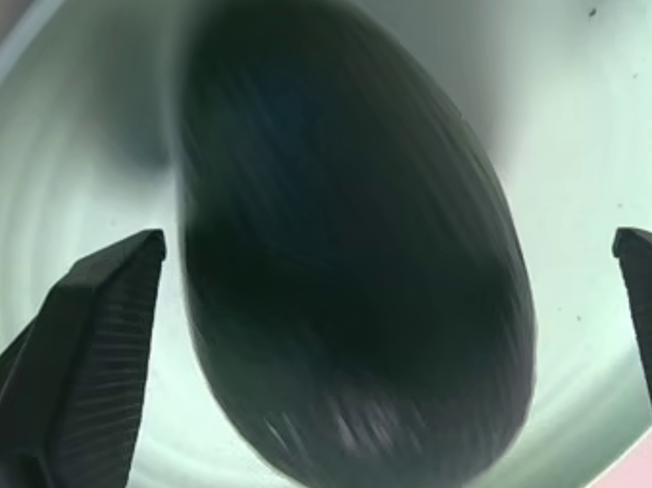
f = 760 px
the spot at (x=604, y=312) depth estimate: 199 millimeters.
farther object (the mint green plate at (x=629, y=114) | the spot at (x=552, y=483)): The spot at (x=552, y=483).
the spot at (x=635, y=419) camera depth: 212 millimeters.
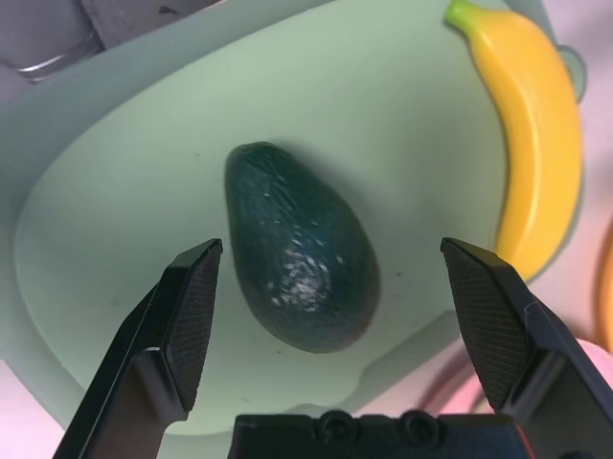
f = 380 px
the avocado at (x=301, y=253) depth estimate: 141 millimeters.
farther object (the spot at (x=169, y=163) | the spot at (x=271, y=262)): The spot at (x=169, y=163).
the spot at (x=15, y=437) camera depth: 163 millimeters.
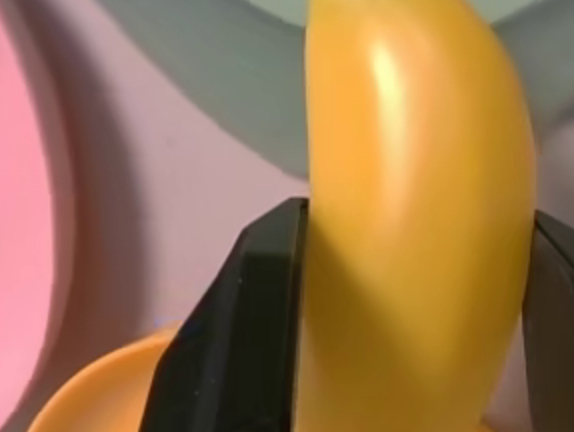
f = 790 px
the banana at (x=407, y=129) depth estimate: 108 millimeters.
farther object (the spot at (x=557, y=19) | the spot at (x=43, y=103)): The spot at (x=43, y=103).
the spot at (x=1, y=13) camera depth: 203 millimeters.
